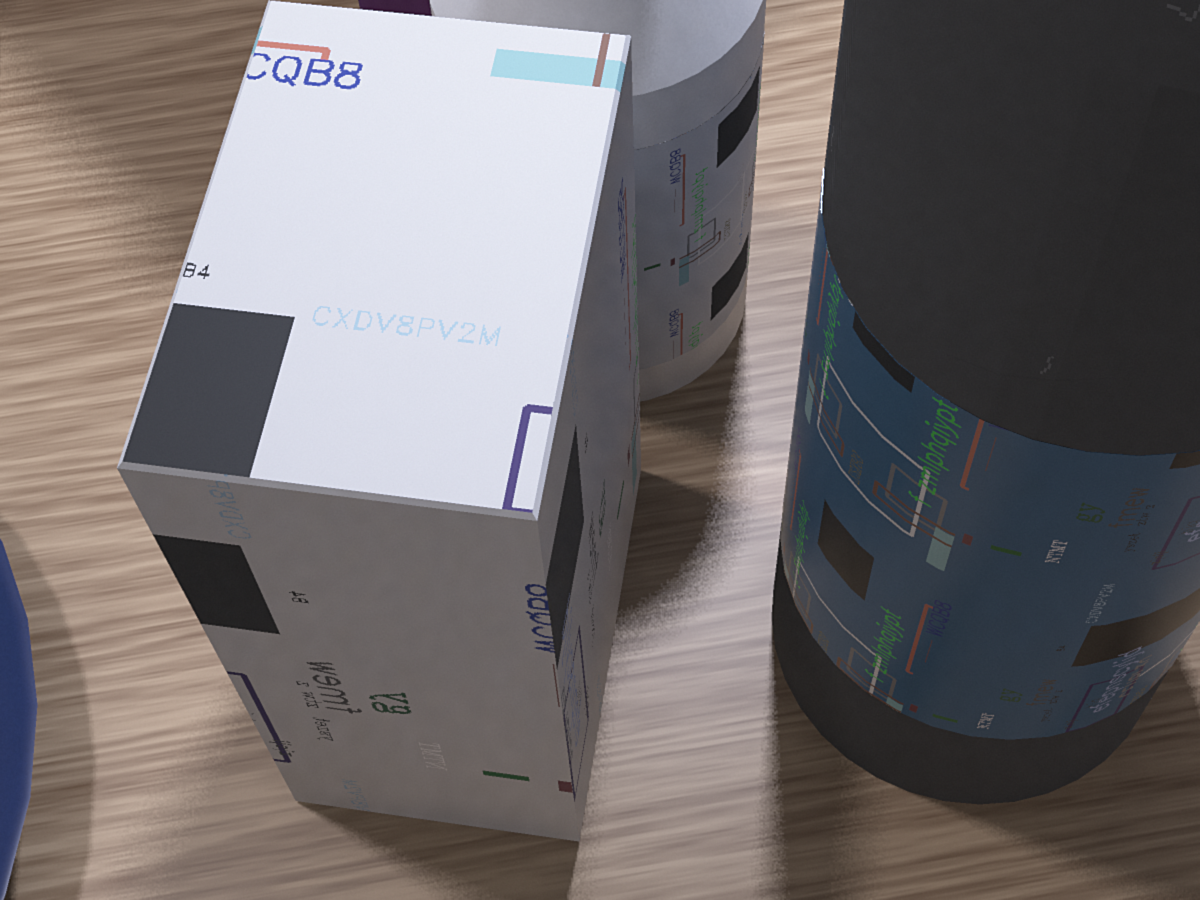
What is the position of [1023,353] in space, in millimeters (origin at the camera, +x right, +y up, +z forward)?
(58, 13, 250)

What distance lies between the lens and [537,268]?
286mm

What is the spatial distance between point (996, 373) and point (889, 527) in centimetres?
6.0

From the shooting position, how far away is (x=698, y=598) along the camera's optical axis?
425mm

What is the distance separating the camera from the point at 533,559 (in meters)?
0.28

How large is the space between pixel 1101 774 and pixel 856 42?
0.22 metres

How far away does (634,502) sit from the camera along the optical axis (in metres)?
0.43

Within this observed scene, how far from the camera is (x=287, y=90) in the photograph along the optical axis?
0.30 meters

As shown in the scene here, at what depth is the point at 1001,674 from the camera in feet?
1.10

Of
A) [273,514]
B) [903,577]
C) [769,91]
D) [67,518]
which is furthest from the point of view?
[769,91]

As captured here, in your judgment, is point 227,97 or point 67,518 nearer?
point 67,518

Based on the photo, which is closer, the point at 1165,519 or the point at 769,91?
the point at 1165,519

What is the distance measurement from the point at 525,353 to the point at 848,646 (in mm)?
115

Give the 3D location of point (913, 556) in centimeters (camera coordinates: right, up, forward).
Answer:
(5.4, -1.8, 31.3)

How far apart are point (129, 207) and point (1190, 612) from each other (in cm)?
29.3

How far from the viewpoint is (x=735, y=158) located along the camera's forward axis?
0.39 m

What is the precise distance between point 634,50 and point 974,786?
0.556 ft

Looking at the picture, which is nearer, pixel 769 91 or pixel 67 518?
pixel 67 518

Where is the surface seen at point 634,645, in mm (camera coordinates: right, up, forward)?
(8, -45, 420)

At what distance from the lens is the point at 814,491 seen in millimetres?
335

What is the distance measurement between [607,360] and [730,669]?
10.9cm

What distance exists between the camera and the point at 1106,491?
0.27m

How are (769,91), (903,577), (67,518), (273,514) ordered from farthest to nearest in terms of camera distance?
1. (769,91)
2. (67,518)
3. (903,577)
4. (273,514)
